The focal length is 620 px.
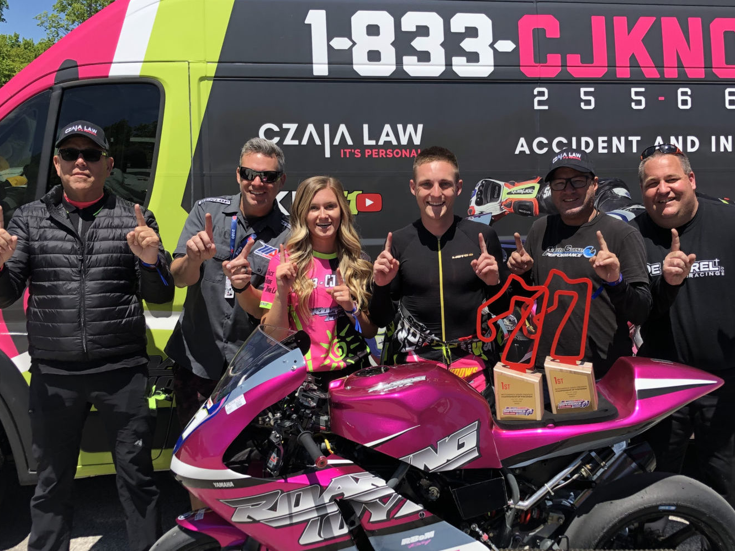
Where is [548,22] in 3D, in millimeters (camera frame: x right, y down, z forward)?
(943, -1317, 3198)

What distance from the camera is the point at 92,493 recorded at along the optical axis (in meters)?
3.99

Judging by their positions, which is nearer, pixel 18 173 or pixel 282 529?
pixel 282 529

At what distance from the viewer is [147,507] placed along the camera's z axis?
2.82 m

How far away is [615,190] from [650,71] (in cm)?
64

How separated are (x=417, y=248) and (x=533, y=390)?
80cm

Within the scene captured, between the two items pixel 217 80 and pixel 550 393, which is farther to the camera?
pixel 217 80

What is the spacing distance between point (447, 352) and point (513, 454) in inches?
20.7

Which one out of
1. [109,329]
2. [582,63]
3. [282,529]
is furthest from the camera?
[582,63]

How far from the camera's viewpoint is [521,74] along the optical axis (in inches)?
126

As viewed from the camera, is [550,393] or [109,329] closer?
[550,393]

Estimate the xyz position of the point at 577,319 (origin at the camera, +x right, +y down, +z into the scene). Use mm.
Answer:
(851, 180, 2470)

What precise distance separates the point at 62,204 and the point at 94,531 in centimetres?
188

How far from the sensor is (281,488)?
80.6 inches

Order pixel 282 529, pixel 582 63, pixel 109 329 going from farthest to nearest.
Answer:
pixel 582 63
pixel 109 329
pixel 282 529

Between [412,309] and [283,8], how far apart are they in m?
1.69

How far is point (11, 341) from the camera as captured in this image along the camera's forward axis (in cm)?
321

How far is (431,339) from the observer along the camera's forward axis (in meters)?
2.52

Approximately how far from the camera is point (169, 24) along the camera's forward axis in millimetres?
3162

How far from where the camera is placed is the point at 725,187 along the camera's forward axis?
128 inches

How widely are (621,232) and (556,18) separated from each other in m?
1.40

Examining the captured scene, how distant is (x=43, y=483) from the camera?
2.77m

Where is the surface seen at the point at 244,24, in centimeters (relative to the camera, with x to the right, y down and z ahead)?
(-61, -125, 316)
